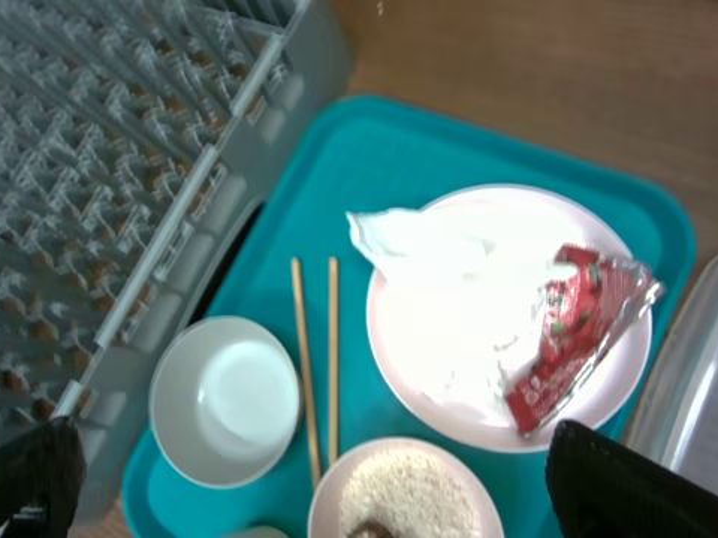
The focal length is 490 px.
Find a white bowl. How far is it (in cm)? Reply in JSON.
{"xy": [225, 389], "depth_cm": 40.0}
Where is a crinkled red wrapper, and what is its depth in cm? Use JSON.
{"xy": [591, 314], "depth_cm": 30.9}
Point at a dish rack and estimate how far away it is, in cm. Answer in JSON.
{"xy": [75, 132], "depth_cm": 51.1}
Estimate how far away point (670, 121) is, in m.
0.357
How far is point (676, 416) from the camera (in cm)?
23.0
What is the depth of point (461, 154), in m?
0.391
